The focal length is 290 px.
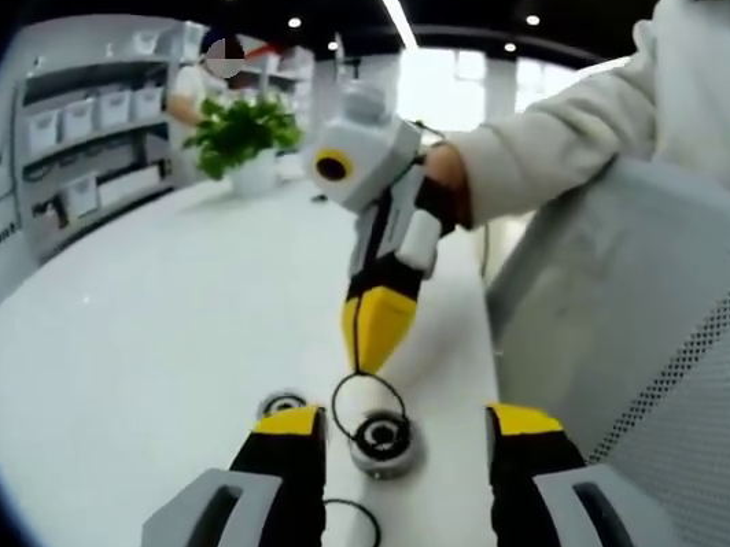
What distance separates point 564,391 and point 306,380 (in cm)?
19.9

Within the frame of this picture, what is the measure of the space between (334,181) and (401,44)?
5190 millimetres

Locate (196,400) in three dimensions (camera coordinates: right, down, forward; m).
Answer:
(-0.135, 0.098, 0.186)

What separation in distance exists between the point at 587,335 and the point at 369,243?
18.0 cm

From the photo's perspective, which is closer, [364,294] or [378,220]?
[364,294]

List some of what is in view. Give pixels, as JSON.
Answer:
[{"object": "thin black rubber ring", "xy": [338, 405]}]

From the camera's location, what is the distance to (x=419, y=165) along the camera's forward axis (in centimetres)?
19.5

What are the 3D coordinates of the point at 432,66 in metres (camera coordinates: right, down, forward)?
(1.000, -3.404, 3.824)

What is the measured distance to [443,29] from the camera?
3.18 meters

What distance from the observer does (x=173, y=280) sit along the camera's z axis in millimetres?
358

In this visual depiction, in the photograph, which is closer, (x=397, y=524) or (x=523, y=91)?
(x=397, y=524)

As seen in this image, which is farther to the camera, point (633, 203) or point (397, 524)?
point (633, 203)

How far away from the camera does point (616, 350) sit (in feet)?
0.45

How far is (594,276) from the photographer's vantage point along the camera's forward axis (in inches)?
7.00

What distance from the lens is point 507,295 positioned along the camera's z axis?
28.7 cm

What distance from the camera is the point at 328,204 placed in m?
0.63

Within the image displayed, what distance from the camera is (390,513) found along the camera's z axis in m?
0.12

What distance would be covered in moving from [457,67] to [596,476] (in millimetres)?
5201
